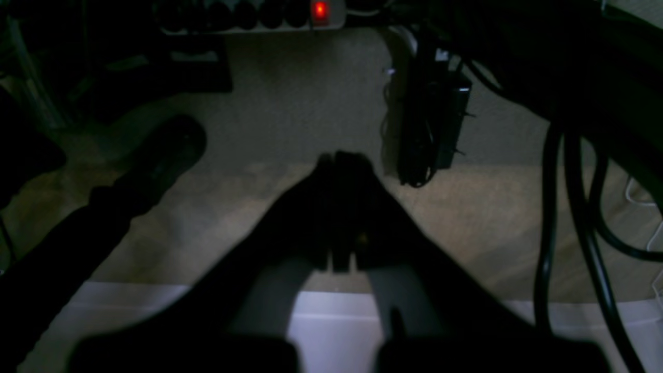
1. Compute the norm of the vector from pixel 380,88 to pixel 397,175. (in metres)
Estimated: 0.251 metres.
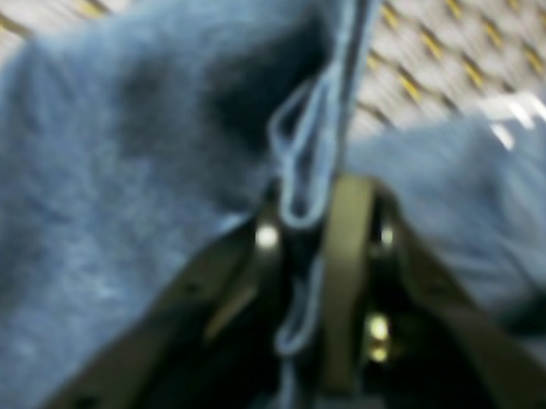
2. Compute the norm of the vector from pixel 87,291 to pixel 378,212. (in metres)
Estimated: 0.101 metres.
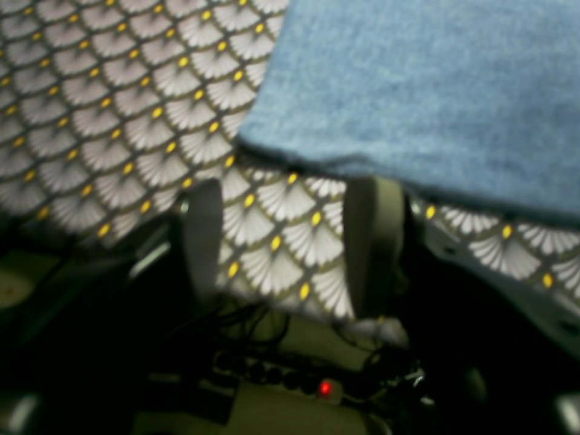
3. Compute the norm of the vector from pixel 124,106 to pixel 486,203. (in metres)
Estimated: 0.227 metres.
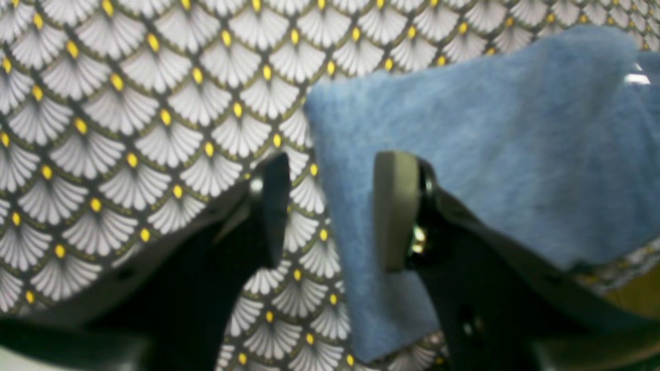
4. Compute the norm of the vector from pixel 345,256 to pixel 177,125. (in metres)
Estimated: 0.115 metres.
